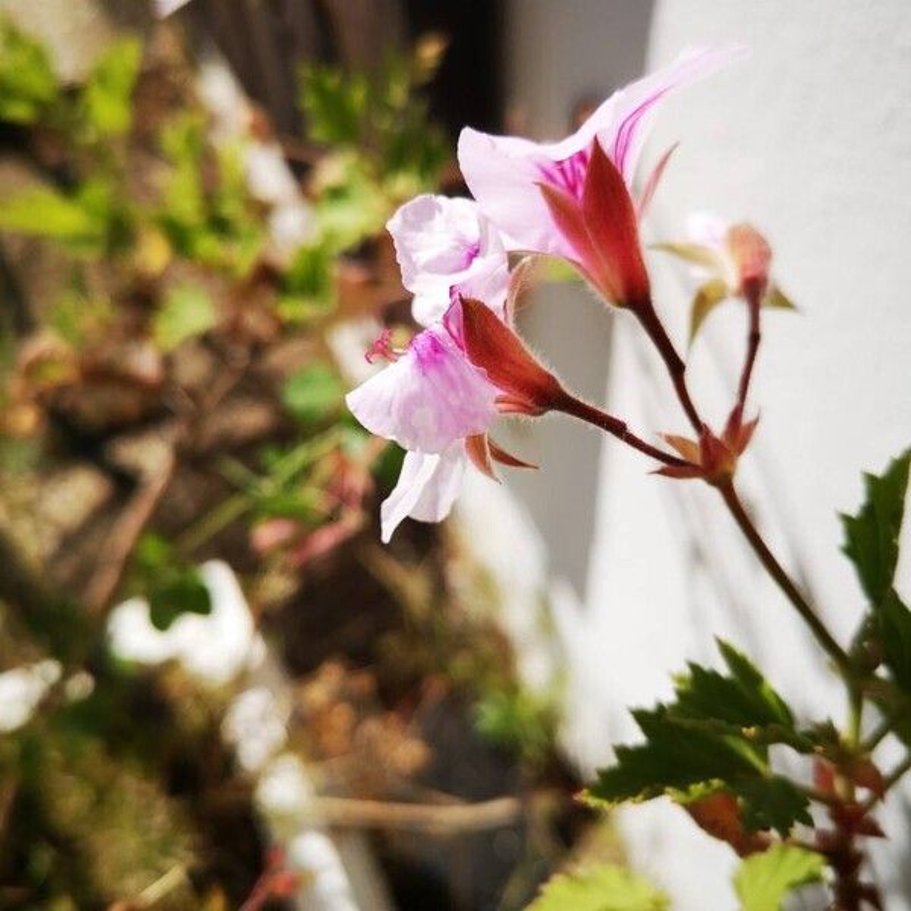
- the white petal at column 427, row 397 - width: 1.3 cm.
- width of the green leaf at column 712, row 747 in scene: 2.7 cm.
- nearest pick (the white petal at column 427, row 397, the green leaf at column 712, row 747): The white petal.
